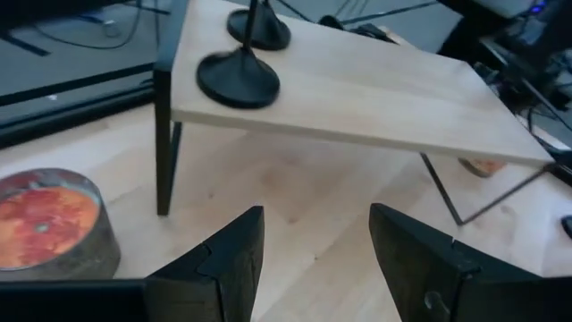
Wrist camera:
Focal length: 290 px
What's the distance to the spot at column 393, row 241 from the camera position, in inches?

Depth: 3 in.

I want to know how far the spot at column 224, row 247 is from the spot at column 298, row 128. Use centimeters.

They're about 17 cm apart.

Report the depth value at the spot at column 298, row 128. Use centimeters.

Depth: 23 cm.

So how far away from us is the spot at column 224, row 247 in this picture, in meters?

It's 0.07 m away.

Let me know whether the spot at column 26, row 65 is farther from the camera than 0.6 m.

Yes

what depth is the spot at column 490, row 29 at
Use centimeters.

89 cm, roughly.

